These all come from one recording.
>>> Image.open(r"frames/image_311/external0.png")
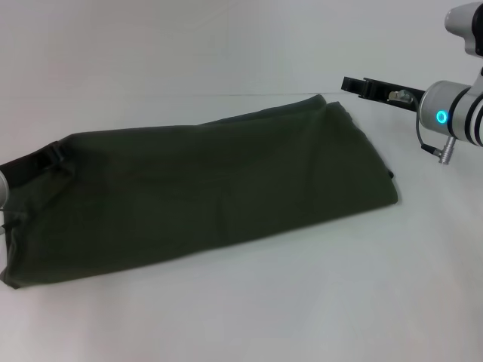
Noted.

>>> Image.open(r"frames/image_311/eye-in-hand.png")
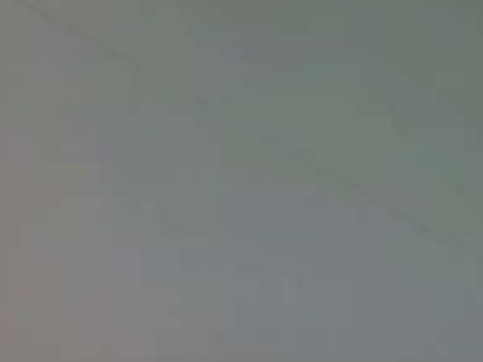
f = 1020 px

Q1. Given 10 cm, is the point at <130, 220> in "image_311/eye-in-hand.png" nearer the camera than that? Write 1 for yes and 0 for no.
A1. 0

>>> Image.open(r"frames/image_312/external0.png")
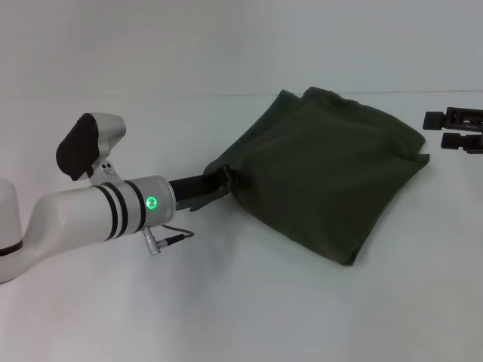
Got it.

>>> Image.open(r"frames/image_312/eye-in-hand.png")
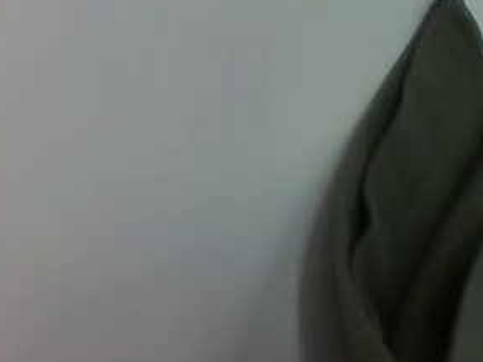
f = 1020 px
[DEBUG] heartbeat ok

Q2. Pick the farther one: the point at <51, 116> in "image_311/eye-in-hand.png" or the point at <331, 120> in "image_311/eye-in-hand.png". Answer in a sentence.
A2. From the camera's viewpoint, the farther of the point at <51, 116> in "image_311/eye-in-hand.png" and the point at <331, 120> in "image_311/eye-in-hand.png" is the point at <331, 120> in "image_311/eye-in-hand.png".

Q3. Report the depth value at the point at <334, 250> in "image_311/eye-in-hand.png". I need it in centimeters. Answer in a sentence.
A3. The distance between the lens and the point at <334, 250> in "image_311/eye-in-hand.png" is 32.6 cm.

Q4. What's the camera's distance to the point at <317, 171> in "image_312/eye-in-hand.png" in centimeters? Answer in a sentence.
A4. The range from the camera to the point at <317, 171> in "image_312/eye-in-hand.png" is 25.8 cm.

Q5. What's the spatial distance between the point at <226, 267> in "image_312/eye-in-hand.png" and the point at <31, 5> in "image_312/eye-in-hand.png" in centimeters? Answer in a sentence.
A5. The direct distance between the point at <226, 267> in "image_312/eye-in-hand.png" and the point at <31, 5> in "image_312/eye-in-hand.png" works out to 6.6 cm.

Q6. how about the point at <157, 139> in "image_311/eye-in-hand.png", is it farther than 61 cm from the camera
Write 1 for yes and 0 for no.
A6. 0

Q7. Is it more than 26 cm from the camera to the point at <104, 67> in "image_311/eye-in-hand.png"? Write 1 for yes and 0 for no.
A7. 1

